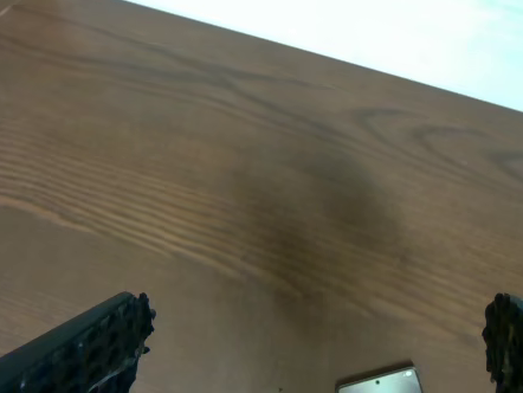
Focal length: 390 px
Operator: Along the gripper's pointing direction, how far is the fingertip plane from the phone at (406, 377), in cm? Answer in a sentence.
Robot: Measured along the approach axis, the fingertips are short of the phone at (406, 377) by 16.6 centimetres.
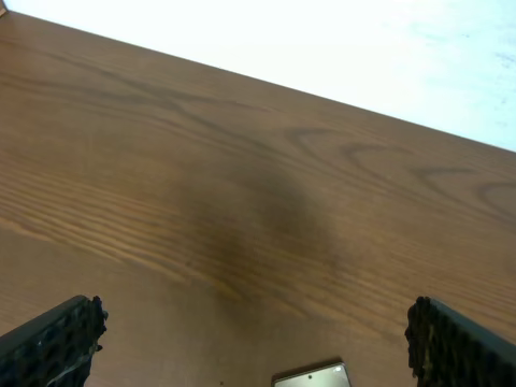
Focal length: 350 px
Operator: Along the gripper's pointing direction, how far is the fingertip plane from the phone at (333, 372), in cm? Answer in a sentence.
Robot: Measured along the approach axis, the fingertips are short of the phone at (333, 372) by 16.6 centimetres.
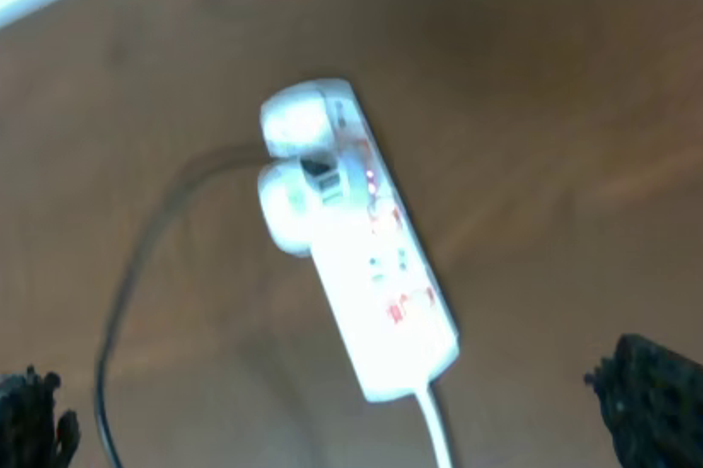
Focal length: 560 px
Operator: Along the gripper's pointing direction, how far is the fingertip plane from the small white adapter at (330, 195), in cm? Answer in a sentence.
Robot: Measured along the approach axis, the fingertips are short of the small white adapter at (330, 195) by 24.2 centimetres.
